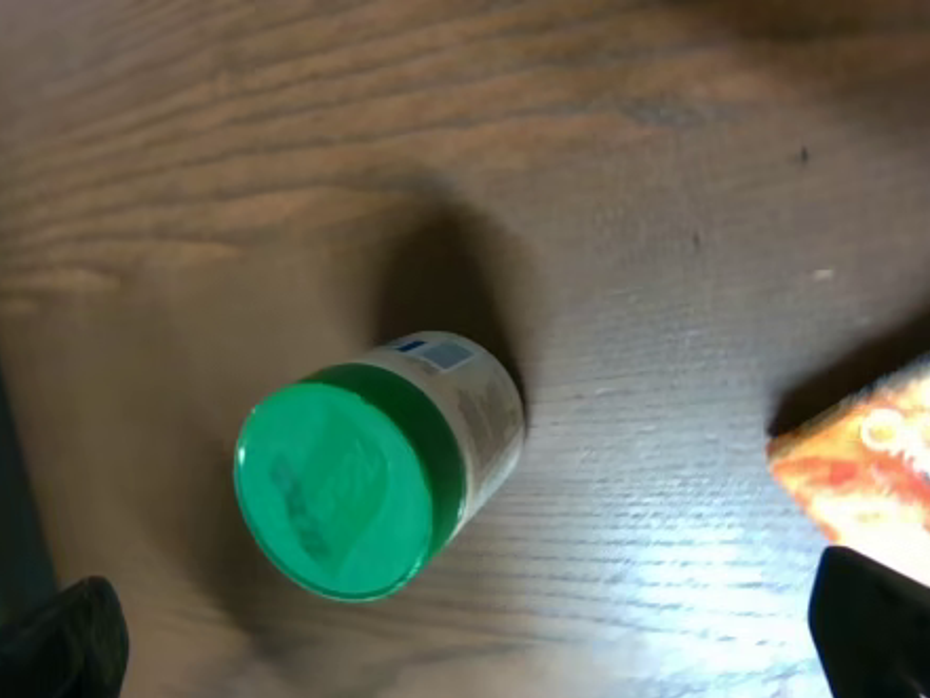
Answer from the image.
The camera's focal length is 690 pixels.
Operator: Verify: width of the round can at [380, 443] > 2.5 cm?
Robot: Yes
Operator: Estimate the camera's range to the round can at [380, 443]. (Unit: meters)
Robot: About 0.180 m from the camera.
